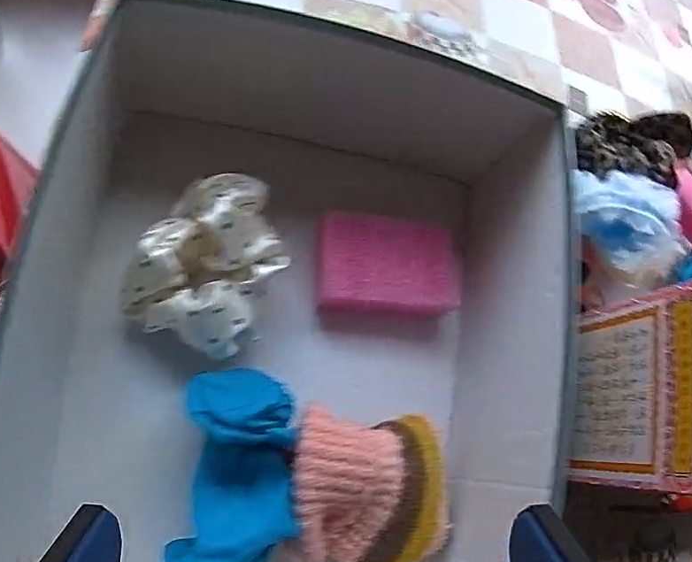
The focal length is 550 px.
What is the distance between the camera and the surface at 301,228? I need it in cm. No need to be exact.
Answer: approx. 28 centimeters
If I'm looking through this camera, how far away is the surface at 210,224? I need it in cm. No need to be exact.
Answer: approx. 21 centimeters
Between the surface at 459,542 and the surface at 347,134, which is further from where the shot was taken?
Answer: the surface at 347,134
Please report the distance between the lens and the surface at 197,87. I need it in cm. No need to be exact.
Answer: approx. 25 centimeters
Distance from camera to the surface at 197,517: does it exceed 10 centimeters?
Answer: yep
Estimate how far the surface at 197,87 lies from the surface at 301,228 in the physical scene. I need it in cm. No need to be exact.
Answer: approx. 9 centimeters
